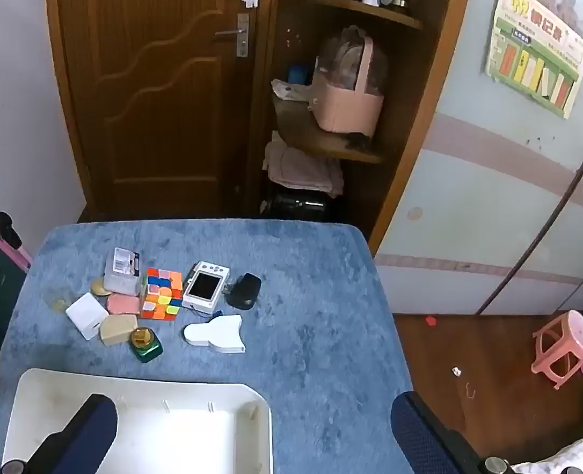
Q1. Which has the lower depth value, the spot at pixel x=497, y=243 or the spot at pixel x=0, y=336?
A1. the spot at pixel x=0, y=336

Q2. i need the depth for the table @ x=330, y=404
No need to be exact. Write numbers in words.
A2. four hundred eleven millimetres

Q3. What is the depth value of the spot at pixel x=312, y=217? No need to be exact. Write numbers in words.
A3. one thousand two hundred fifty-two millimetres

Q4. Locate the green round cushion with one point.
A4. not in the image

